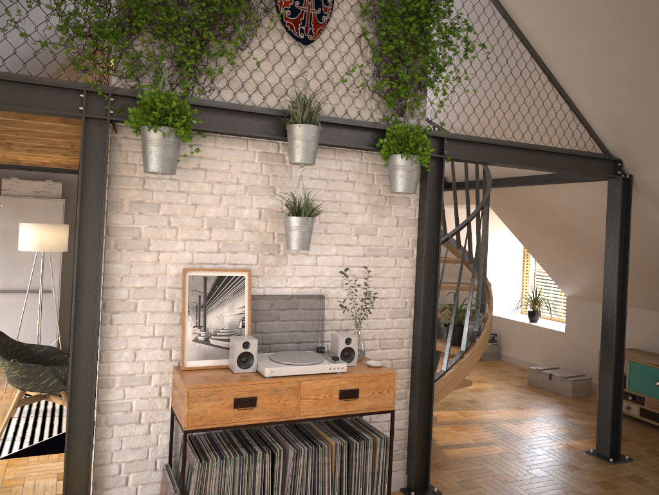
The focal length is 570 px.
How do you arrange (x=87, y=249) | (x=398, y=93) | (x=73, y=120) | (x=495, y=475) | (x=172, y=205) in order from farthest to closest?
(x=495, y=475) > (x=398, y=93) > (x=73, y=120) > (x=172, y=205) > (x=87, y=249)

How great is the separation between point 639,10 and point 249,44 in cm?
246

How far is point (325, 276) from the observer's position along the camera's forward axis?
12.4 feet

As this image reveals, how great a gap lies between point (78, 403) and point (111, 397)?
0.57 feet

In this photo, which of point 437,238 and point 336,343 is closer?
point 336,343

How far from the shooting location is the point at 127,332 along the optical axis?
3.26m

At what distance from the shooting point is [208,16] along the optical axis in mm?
3386

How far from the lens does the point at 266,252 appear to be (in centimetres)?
360

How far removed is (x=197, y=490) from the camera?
300 centimetres

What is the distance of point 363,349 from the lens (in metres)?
3.67

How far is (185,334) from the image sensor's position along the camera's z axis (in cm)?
330

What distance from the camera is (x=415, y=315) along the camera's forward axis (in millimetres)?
4028

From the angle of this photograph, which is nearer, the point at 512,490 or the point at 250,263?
the point at 250,263

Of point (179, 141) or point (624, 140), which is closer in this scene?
point (179, 141)

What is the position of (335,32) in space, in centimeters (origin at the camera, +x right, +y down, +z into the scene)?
(4, -126, 377)

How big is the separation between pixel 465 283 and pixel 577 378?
2.23 m

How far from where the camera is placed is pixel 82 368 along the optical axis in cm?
313

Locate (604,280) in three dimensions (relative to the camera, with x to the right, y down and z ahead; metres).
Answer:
(2.34, 0.48, 4.85)

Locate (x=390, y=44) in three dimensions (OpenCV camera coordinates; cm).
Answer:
(42, -121, 386)

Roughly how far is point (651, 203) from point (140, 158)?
4.21 m

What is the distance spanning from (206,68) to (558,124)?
309cm

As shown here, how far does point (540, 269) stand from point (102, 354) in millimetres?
7105

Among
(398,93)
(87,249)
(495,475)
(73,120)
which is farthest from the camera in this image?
(495,475)
